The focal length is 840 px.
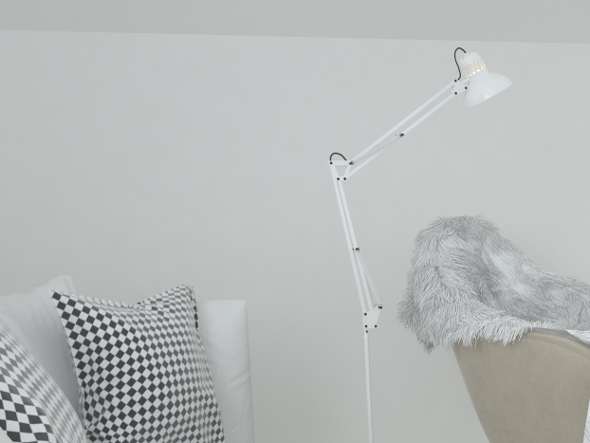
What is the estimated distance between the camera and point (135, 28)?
274 centimetres

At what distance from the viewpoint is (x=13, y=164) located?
2.63m

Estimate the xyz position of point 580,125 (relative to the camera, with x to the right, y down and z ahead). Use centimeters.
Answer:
(108, -36, 320)

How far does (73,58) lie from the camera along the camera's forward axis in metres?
2.70

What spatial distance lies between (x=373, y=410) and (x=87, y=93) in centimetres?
144

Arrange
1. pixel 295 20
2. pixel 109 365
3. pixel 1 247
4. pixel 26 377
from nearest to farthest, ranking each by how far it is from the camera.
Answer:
1. pixel 26 377
2. pixel 109 365
3. pixel 1 247
4. pixel 295 20

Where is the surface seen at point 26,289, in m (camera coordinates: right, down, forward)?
(-0.84, 0.21, 2.63)

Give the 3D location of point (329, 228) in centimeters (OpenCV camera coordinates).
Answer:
(12, 2, 291)

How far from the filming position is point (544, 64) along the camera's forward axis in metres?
3.17

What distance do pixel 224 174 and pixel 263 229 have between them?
23 centimetres

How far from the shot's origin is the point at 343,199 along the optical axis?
205cm

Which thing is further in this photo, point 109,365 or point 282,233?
point 282,233

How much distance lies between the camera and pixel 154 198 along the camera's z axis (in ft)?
9.02

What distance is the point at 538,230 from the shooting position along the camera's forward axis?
10.3ft

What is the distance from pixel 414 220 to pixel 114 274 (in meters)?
1.06

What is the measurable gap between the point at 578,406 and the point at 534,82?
5.32ft

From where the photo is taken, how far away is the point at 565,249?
3.16 m

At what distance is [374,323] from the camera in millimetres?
2052

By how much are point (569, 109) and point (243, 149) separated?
4.18 feet

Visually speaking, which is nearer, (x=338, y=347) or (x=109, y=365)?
(x=109, y=365)

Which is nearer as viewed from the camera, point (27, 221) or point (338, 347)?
point (27, 221)

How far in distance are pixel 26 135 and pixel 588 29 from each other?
2063 millimetres

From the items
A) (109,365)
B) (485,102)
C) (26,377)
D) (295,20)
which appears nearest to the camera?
(26,377)
